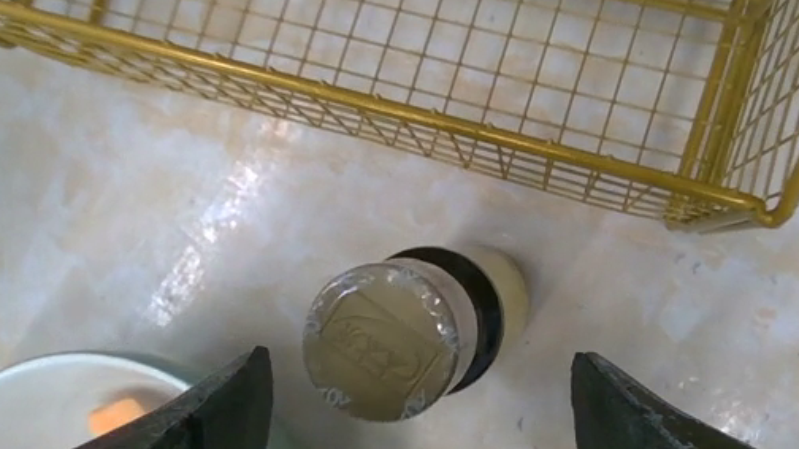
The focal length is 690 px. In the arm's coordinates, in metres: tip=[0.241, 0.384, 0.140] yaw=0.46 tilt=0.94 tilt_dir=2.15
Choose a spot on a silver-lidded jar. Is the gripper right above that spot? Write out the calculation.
Silver-lidded jar: pixel (417, 316)
Where the gripper would land: (421, 367)
Gap right in the picture ≈ 0.005 m
Gap up in the picture ≈ 0.011 m
Picture right, in the arm's axes = (cos(yaw), sin(yaw)) = (cos(0.46), sin(0.46)) = (0.896, 0.444)
Picture up, in the arm's axes = (-sin(yaw), cos(yaw)) = (-0.444, 0.896)
Move = gap right · picture right + gap up · picture up = 0.005 · (0.896, 0.444) + 0.011 · (-0.444, 0.896) = (0.000, 0.012) m
Target = tip + move = (0.241, 0.384) + (0.000, 0.012) = (0.241, 0.396) m
Distance to move = √(0.000² + 0.012²) = 0.012 m
Lined up (within 0.02 m)? 0.012 < 0.02, so yes
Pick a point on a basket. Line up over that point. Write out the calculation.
Basket: pixel (600, 42)
Where the gripper would land: (421, 367)
Gap right in the picture ≈ 0.048 m
Gap up in the picture ≈ 0.113 m
Picture right, in the arm's axes = (cos(yaw), sin(yaw)) = (cos(0.46), sin(0.46)) = (0.896, 0.444)
Picture up, in the arm's axes = (-sin(yaw), cos(yaw)) = (-0.444, 0.896)
Move = gap right · picture right + gap up · picture up = 0.048 · (0.896, 0.444) + 0.113 · (-0.444, 0.896) = (-0.007, 0.123) m
Target = tip + move = (0.241, 0.384) + (-0.007, 0.123) = (0.234, 0.507) m
Distance to move = √((-0.007)² + 0.123²) = 0.123 m
Already lined up (within 0.02 m)? 0.123 ≥ 0.02, so no
